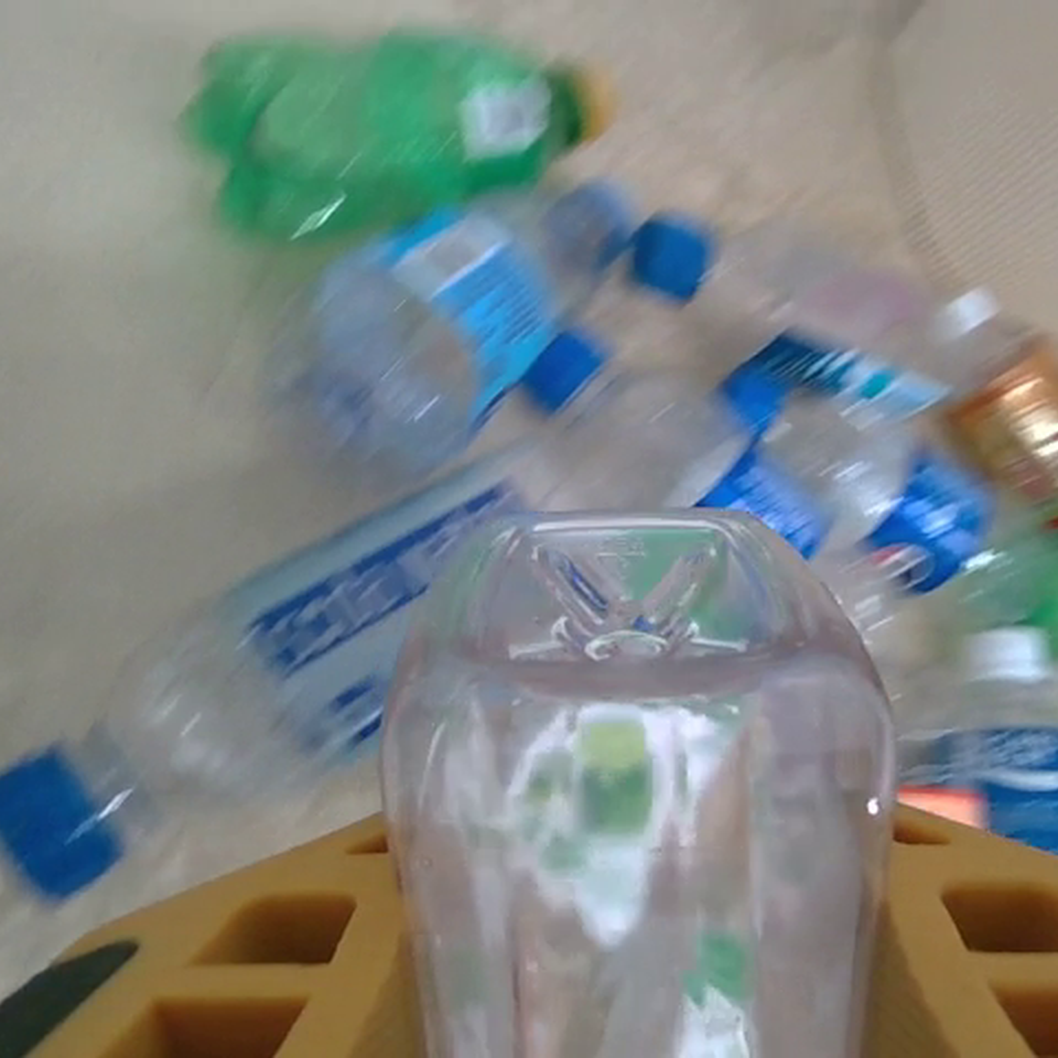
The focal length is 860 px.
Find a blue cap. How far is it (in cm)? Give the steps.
Pixel: (38, 810)
Opposite edges: (11, 764), (89, 882)
Apparent size = sqrt((89 - 11)^2 + (882 - 764)^2) = 141 px
Physical size: about 3.1 cm
Distance = focal length * physical size / apparent size = 860 * 3.1 / 141 = 18.9 cm
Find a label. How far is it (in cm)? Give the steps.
Pixel: (759, 490)
Opposite edges: (726, 476), (813, 550)
Apparent size = sqrt((813 - 726)^2 + (550 - 476)^2) = 114 px
Physical size: about 4.0 cm
Distance = focal length * physical size / apparent size = 860 * 4.0 / 114 = 30.2 cm
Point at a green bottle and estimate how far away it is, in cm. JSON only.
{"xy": [342, 137], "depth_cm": 24.7}
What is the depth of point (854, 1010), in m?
0.067
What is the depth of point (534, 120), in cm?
29.5
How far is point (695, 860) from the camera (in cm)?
6.4
